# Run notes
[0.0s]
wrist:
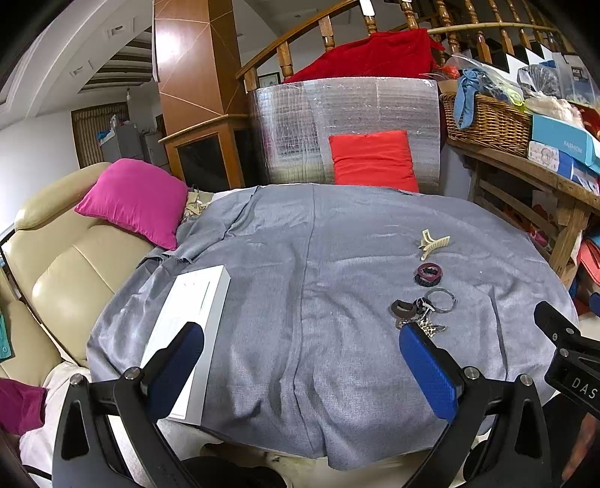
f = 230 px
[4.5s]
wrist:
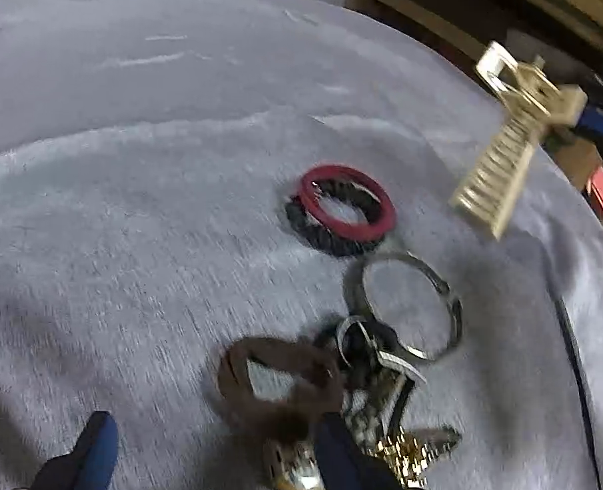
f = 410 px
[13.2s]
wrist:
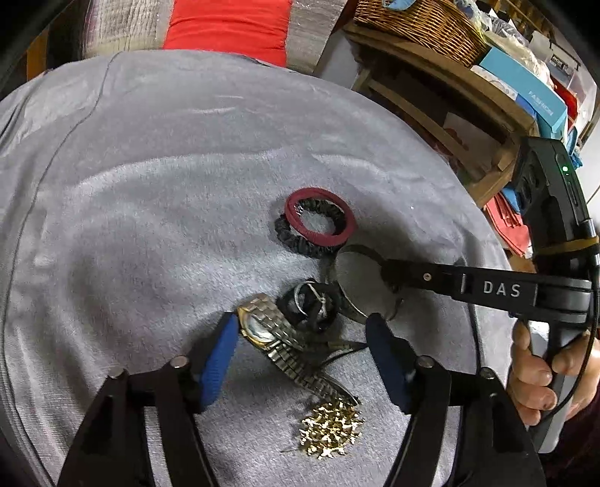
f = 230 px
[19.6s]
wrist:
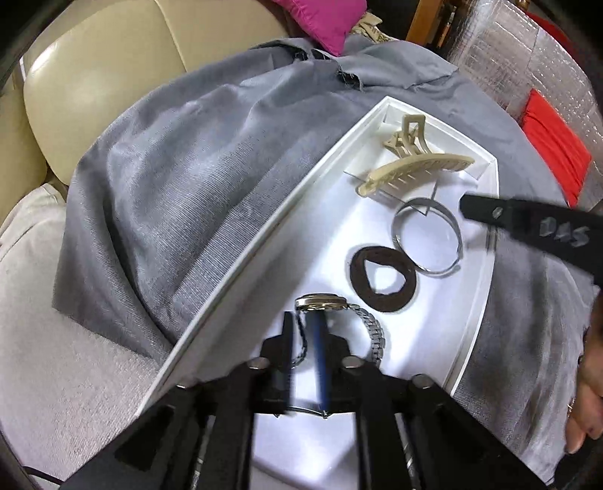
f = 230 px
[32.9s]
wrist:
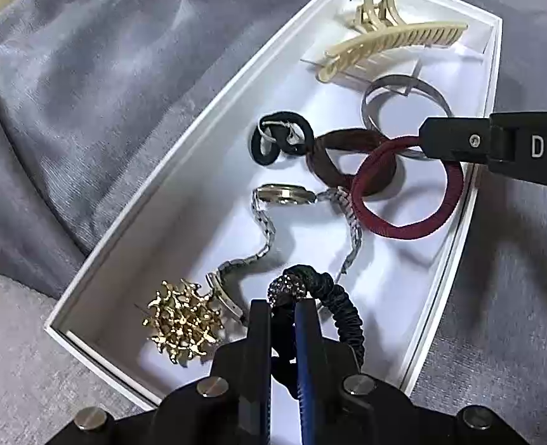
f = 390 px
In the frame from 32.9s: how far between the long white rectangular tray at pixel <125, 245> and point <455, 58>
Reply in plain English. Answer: In the real scene, the long white rectangular tray at pixel <125, 245> and point <455, 58> are separated by 10.9 inches, point to point.
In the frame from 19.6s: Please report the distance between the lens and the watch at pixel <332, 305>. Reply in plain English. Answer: The distance from the camera to the watch at pixel <332, 305> comes out to 5.0 inches.
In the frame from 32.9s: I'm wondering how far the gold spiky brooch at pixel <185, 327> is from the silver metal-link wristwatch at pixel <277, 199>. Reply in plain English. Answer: The gold spiky brooch at pixel <185, 327> lies at a distance from the silver metal-link wristwatch at pixel <277, 199> of about 2.9 inches.
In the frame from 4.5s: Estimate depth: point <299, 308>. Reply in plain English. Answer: In camera coordinates, point <299, 308> has a depth of 7.0 inches.
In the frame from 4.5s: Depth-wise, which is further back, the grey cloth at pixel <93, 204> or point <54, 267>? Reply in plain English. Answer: Of the grey cloth at pixel <93, 204> and point <54, 267>, the one farther from the camera is the grey cloth at pixel <93, 204>.
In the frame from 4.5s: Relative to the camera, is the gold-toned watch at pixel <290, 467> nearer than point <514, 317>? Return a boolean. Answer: true
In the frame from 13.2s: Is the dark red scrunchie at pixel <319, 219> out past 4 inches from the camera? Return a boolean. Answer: true
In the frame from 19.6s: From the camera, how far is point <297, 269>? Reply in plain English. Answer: The photo places point <297, 269> at a depth of 6.0 inches.
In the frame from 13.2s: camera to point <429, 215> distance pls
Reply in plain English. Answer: Measured from the camera, point <429, 215> is 10.2 inches away.
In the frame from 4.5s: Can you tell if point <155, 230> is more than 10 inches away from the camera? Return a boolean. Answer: false
